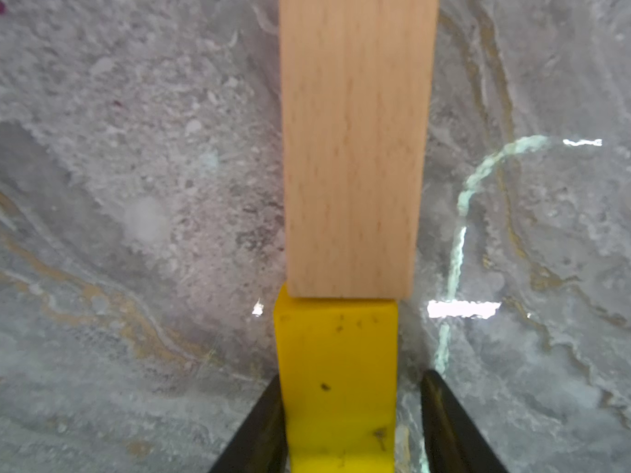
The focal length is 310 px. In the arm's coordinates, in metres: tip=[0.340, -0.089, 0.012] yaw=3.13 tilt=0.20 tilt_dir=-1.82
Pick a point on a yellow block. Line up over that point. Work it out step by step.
Yellow block: at (335, 336)
Spot straight below the gripper: (357, 385)
Gap right in the picture ≈ -0.006 m
Gap up in the picture ≈ 0.026 m
Picture right, in the arm's axes = (cos(yaw), sin(yaw)) = (cos(3.13), sin(3.13)) = (-1.000, 0.012)
Picture up, in the arm's axes = (-sin(yaw), cos(yaw)) = (-0.012, -1.000)
Move = gap right × picture right + gap up × picture up = -0.006 × (-1.000, 0.012) + 0.026 × (-0.012, -1.000) = (0.006, -0.026) m
Goal = tip + move = (0.340, -0.089) + (0.006, -0.026) = (0.346, -0.115) m
Distance to move = √(0.006² + (-0.026)²) = 0.027 m
Lined up to begin with (within 0.02 m)? 0.027 ≥ 0.02, so no
